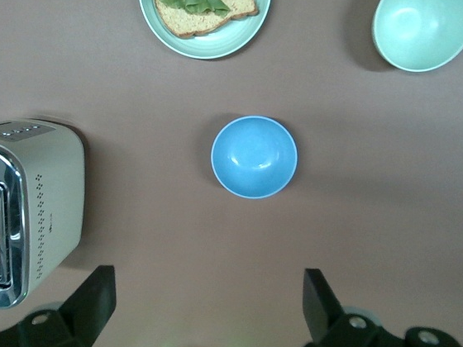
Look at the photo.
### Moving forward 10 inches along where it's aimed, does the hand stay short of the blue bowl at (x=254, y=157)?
Yes.

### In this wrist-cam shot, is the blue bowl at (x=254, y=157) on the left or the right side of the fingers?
Right.

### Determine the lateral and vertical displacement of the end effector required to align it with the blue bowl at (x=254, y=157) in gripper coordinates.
Right 2.0 inches and up 1.6 inches.

